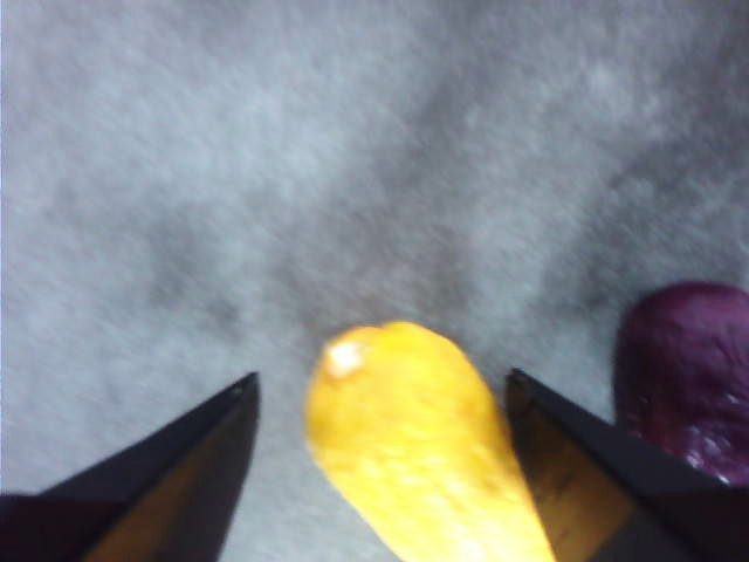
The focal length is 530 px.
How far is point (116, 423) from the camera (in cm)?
14.8
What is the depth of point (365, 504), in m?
0.12
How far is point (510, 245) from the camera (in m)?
0.15
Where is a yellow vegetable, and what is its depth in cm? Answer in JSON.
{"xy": [410, 433], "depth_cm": 11.4}
